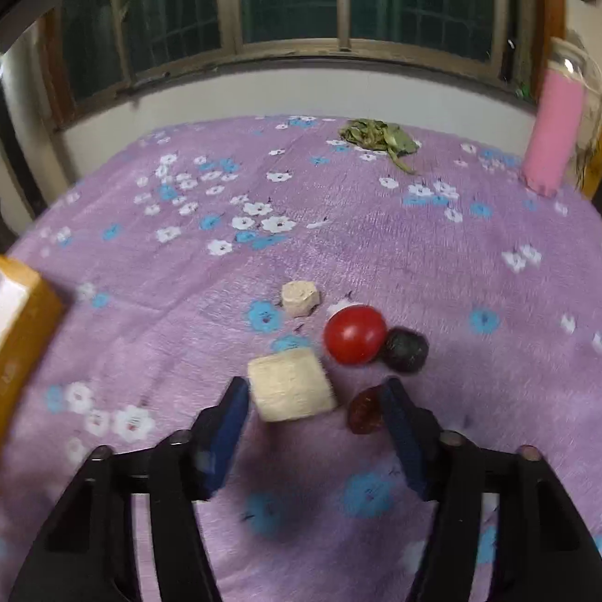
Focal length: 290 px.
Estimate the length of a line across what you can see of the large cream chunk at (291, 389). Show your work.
True size: about 3.0 cm
Endpoints: (281, 351), (299, 418)
Size in pixels = sqrt((299 - 281)^2 + (418 - 351)^2) = 69 px
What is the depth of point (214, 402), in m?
0.135
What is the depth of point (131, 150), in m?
0.394
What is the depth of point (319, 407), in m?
0.112
